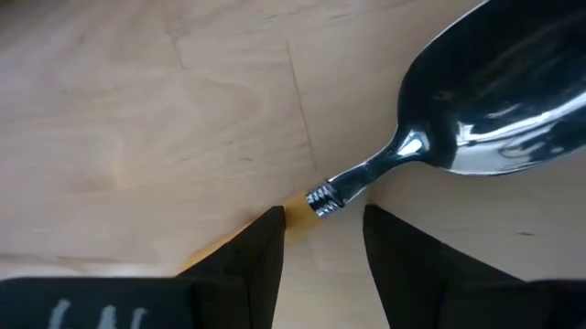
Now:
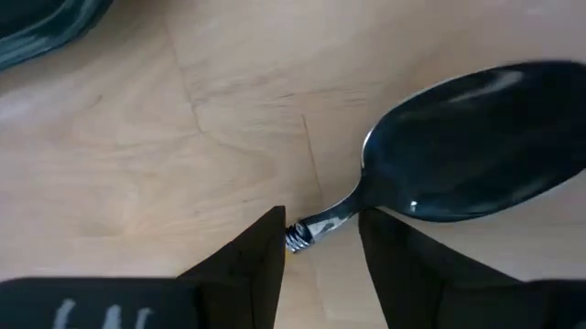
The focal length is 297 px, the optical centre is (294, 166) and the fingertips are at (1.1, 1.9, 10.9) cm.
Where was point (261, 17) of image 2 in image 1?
out of view
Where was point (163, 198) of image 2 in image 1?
[150, 146]
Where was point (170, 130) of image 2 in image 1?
[152, 69]
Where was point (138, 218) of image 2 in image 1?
[128, 170]
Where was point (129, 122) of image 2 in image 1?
[112, 62]
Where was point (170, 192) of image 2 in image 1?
[157, 138]
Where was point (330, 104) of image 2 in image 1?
[314, 23]
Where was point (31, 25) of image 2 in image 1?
out of view
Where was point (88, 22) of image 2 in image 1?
out of view
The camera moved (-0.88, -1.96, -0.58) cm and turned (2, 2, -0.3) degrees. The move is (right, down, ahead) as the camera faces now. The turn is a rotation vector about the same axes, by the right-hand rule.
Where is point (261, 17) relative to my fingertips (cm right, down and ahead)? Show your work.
Same point in image 1: out of view, so can't triangulate
Estimated depth ≈ 9.2 cm
Right of the camera = (x - centre x) * depth / focal length = (261 - 294) * 9.2 / 297 = -1.0 cm
Down from the camera = (y - centre y) * depth / focal length = (17 - 166) * 9.2 / 297 = -4.6 cm
From the fingertips = (right, down, depth) - fingertips = (-1.0, -4.6, 9.2) - (1.1, 1.9, 10.9) = (-2.1, -6.5, -1.7) cm
Would the fingertips close on that exact spot? no
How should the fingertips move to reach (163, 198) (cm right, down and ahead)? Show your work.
Same point in image 1: (150, 146)
Lens distortion: small
Without the rotation = (150, 146) rotated by (-2, -2, 0.3) degrees = (137, 155)
Shift in y = 155 - 198 = -43 px
Pixels from centre = 155 - 166 = -11 px
Depth = (focal length * move down - pixels from centre * move ahead) / shift = (297 * (-1.96) - (-11) * (-0.58)) / (-43) = (-582.12 - 6.38) / (-43) = -588.5 / (-43) = 13.7 cm
Right of the camera = (x - centre x) * depth / focal length = (163 - 294) * 13.7 / 297 = -6.0 cm
Down from the camera = (y - centre y) * depth / focal length = (198 - 166) * 13.7 / 297 = 1.5 cm
From the fingertips = (right, down, depth) - fingertips = (-6.0, 1.5, 13.7) - (1.1, 1.9, 10.9) = (-7.1, -0.4, 2.8) cm
Would the fingertips close on that exact spot? no
